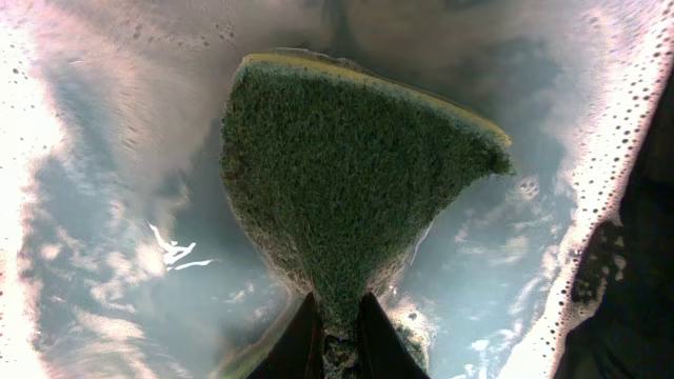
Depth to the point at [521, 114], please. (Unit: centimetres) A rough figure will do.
9 cm
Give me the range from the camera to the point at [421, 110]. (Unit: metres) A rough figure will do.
0.08 m
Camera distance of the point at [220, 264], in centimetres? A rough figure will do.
10 cm
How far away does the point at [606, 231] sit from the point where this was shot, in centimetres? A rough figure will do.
10 cm
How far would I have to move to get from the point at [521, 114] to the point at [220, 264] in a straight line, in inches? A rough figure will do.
4 in
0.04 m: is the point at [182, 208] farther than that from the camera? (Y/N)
Y
